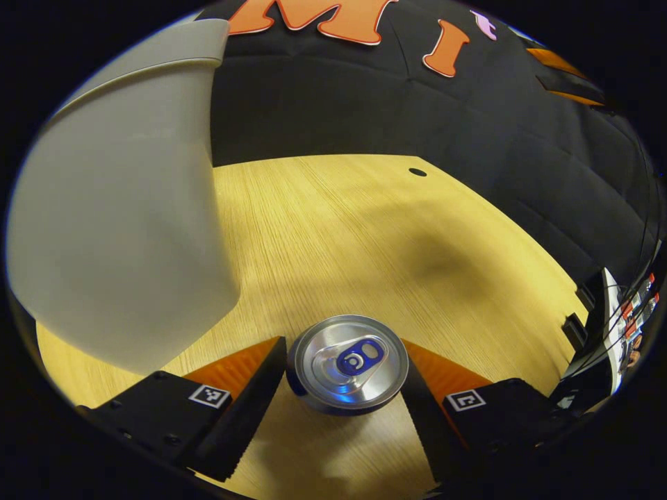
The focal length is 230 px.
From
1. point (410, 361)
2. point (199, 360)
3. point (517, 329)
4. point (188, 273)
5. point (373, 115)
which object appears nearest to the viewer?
point (410, 361)

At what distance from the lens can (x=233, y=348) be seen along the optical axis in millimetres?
197

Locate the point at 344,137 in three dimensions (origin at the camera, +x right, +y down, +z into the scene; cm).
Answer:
(3.1, -36.5, 56.5)

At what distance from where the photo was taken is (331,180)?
0.484m

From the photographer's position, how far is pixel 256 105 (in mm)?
373

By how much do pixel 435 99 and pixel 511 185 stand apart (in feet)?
1.675

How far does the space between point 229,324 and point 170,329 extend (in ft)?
0.237

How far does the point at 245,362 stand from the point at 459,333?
0.250 metres

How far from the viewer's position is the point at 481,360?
202 mm

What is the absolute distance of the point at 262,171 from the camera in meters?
0.487

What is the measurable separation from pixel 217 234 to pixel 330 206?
262 mm

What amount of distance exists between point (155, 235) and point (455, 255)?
0.398 metres

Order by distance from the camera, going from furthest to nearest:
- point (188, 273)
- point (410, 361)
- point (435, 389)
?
point (188, 273) > point (410, 361) > point (435, 389)

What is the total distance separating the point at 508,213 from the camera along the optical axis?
76.6 centimetres

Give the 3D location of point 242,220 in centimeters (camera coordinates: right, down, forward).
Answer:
(-15.3, -5.7, 35.0)

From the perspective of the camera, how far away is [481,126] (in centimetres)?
60.1

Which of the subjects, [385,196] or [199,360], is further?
[385,196]

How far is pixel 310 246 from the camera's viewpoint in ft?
1.058

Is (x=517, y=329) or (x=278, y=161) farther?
(x=278, y=161)

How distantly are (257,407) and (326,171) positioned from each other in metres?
0.540

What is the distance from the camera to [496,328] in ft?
0.776

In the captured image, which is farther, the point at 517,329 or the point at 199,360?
the point at 517,329

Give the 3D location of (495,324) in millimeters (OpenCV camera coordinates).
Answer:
(232, 119, 241)
